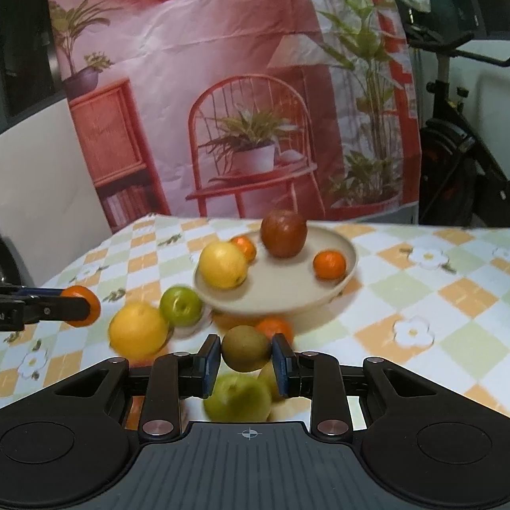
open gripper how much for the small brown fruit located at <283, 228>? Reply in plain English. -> 2.3 inches
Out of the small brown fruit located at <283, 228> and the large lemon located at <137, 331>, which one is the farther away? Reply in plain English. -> The small brown fruit sits farther back.
